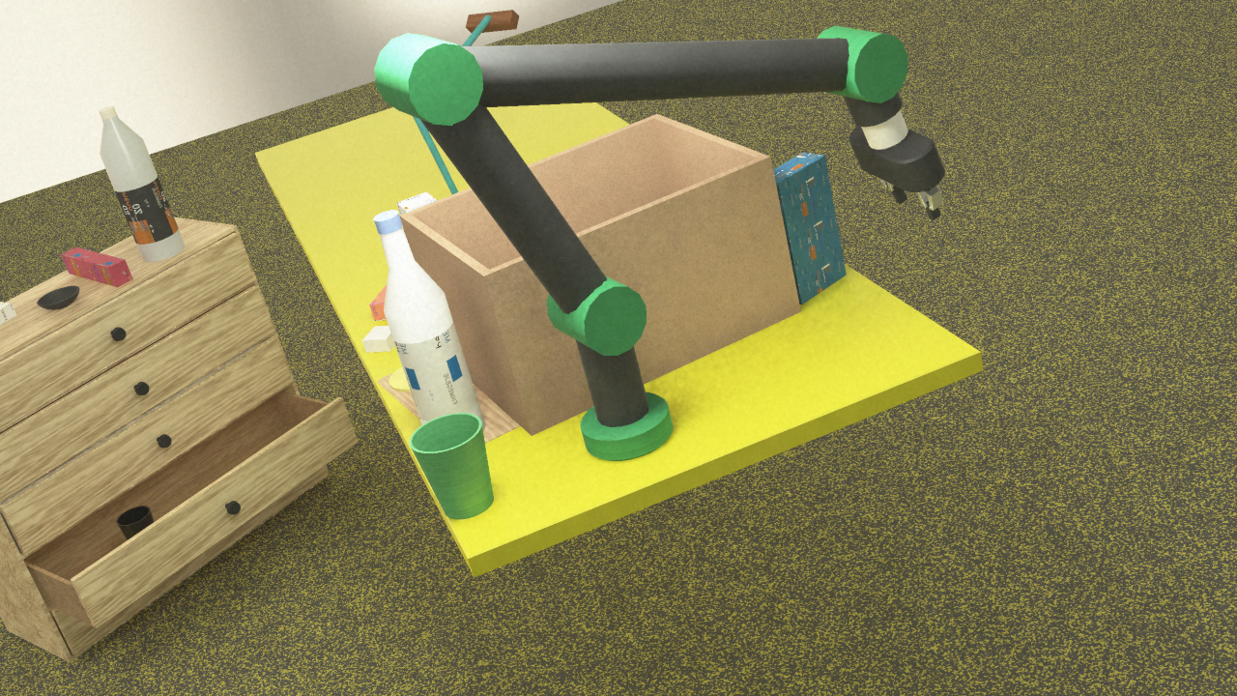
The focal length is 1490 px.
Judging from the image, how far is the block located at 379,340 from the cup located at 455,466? Approximately 0.53 m
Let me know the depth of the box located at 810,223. Approximately 1.95 m
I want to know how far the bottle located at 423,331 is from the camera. Approximately 1.78 m
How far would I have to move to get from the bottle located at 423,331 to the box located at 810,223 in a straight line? Approximately 0.53 m
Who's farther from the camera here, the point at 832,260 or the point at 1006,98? The point at 1006,98
